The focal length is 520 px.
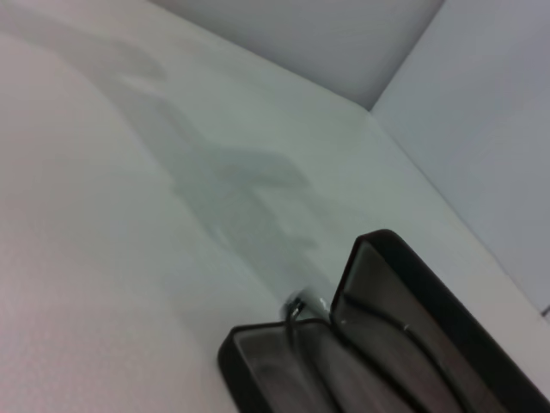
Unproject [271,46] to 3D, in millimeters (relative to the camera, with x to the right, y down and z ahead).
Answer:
(-9, -155, 503)

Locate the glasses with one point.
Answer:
(301, 305)

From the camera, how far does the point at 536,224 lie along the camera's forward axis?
404 millimetres

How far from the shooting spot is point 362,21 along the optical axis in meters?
0.516

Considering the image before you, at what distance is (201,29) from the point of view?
0.469 m

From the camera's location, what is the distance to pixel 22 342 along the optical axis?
0.161m

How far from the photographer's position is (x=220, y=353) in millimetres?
196

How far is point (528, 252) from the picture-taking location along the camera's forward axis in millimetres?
406

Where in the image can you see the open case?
[377,285]

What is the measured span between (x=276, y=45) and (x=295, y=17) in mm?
31

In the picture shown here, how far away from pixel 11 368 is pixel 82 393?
2.2 centimetres

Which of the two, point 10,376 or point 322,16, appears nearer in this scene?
point 10,376

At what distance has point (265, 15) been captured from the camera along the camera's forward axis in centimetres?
47.7

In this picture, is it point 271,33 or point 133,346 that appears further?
point 271,33

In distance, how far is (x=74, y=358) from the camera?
16.6cm

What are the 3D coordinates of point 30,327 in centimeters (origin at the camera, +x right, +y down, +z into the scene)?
(-7.9, 3.8, 16.6)

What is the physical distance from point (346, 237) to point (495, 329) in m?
0.115

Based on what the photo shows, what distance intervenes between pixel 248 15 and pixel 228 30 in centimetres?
2.3
